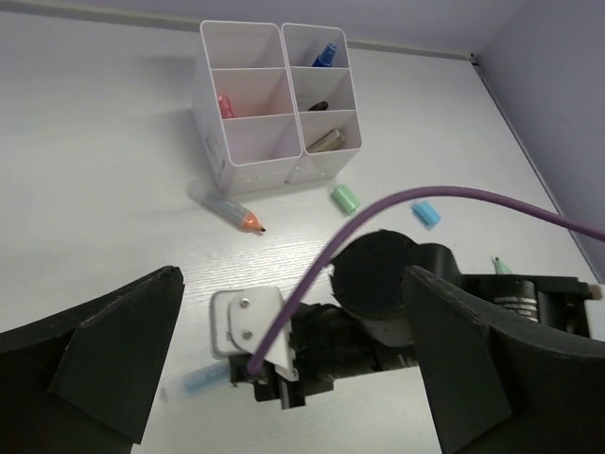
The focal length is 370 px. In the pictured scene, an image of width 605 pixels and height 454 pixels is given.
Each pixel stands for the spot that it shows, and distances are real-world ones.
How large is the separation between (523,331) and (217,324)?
0.178m

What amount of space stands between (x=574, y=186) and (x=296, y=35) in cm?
65.2

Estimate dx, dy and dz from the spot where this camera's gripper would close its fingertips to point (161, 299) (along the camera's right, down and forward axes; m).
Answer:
(-0.045, 0.007, -0.019)

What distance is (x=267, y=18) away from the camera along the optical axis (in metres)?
0.624

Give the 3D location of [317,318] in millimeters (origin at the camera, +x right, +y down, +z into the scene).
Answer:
(10, 69, 297)

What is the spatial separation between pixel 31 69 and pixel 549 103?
911mm

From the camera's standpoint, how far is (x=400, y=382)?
1.479 feet

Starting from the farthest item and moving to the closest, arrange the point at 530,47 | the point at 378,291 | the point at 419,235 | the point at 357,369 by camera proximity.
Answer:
the point at 530,47, the point at 419,235, the point at 357,369, the point at 378,291

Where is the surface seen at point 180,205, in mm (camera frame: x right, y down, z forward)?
(-149, -32, 439)

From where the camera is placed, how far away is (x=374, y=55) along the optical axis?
0.715 m

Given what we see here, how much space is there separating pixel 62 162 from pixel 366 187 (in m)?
0.395

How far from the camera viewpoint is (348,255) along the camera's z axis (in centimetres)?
23.3

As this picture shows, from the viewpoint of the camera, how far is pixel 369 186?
1.856ft

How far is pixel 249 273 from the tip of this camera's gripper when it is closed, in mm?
295

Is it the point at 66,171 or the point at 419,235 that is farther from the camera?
the point at 419,235

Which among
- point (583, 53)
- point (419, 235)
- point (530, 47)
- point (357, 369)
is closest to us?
point (357, 369)

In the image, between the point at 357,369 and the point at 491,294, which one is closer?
the point at 491,294

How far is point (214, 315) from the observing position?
22.6 cm

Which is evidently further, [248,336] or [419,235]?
[419,235]

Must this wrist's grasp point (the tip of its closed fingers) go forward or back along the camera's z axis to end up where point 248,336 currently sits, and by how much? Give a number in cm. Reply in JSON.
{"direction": "forward", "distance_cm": 7.5}

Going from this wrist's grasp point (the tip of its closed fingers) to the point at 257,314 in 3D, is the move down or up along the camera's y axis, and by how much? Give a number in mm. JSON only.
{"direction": "down", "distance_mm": 35}

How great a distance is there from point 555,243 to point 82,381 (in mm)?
788

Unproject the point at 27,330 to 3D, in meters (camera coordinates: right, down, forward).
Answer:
(-0.063, 0.022, 0.083)

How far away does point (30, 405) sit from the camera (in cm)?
7.0

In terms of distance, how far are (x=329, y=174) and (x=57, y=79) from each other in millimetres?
362

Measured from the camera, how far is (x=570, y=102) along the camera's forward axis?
0.738 metres

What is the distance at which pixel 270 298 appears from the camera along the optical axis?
0.239m
